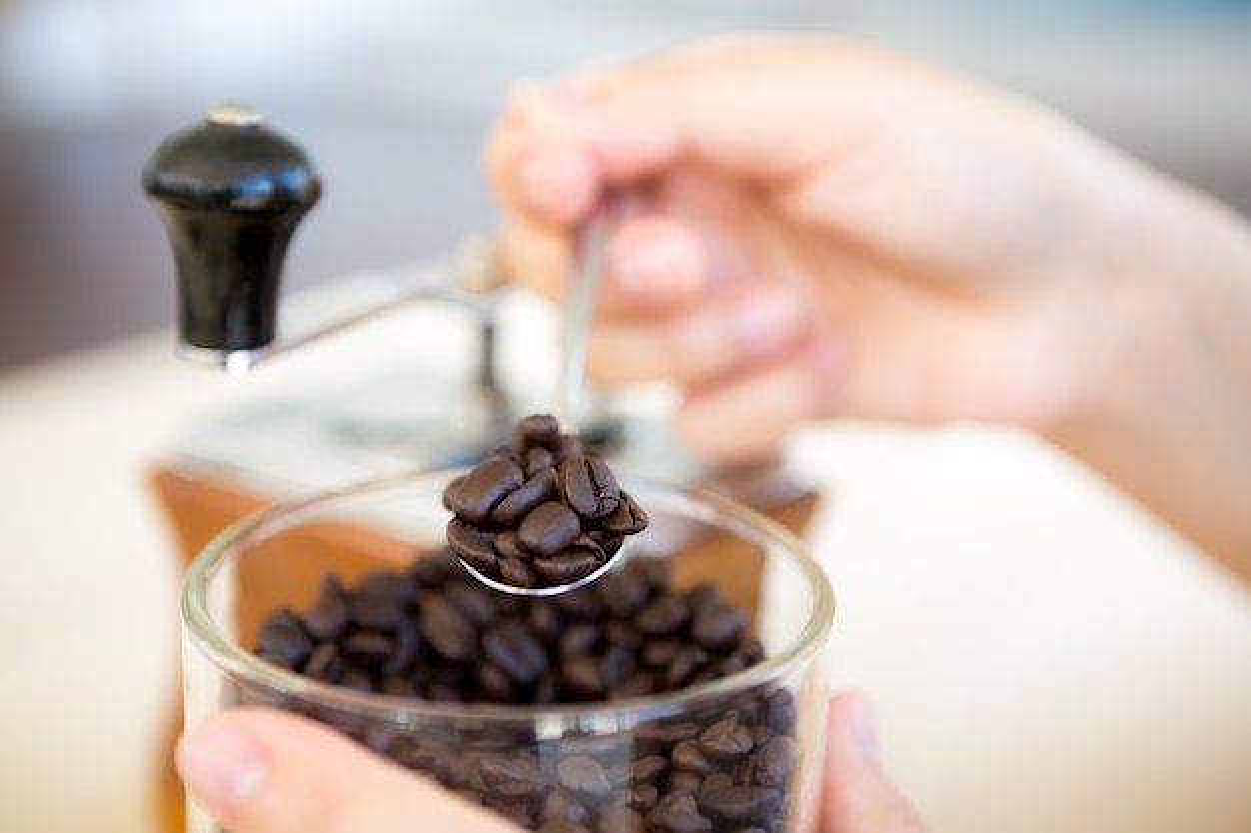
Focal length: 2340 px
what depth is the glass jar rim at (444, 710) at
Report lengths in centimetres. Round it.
30 cm

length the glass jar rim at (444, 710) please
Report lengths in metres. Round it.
0.09 m

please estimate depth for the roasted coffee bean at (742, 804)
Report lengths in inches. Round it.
13 in

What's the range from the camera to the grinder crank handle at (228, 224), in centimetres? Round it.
36 cm

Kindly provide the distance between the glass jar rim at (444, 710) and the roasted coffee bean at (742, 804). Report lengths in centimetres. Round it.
5 cm

